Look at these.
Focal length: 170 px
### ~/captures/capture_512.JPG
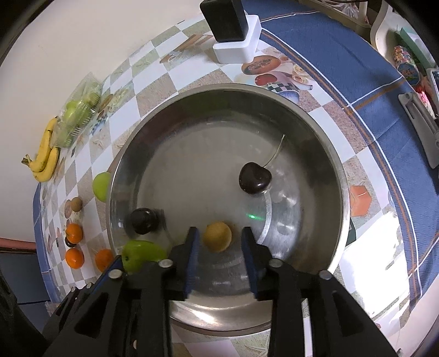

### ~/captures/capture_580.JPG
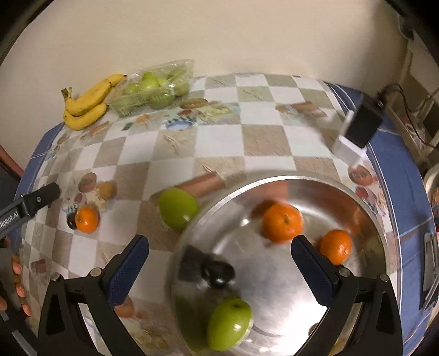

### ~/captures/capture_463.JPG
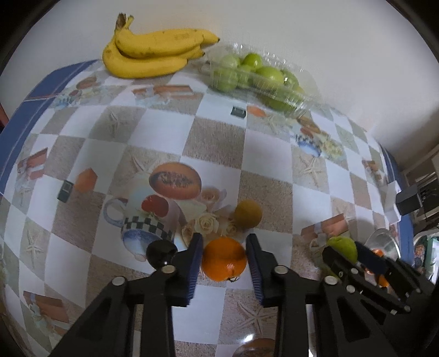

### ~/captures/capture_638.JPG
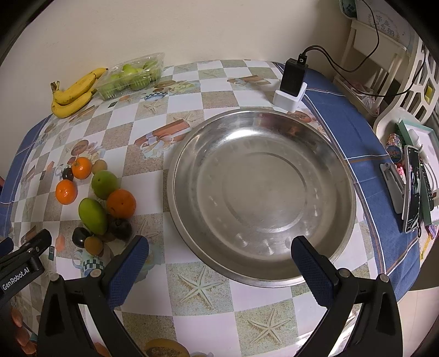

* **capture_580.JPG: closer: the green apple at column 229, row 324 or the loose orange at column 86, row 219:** green apple
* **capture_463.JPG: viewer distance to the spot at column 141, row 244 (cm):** 14
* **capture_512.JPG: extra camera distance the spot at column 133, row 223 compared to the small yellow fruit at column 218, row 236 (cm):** 3
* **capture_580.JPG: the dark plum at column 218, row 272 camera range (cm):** 14
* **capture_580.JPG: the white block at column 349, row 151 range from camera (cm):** 18
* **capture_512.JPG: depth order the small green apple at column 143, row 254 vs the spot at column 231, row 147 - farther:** spot at column 231, row 147
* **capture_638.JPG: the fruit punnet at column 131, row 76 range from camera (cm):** 30
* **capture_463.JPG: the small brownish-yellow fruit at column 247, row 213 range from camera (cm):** 15
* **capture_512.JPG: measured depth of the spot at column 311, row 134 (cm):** 11
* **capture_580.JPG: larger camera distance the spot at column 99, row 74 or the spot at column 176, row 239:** spot at column 99, row 74
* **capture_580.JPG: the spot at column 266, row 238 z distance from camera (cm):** 17
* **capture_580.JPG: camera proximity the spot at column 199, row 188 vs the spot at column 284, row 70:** spot at column 199, row 188
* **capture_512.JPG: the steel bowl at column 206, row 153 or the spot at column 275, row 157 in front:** spot at column 275, row 157
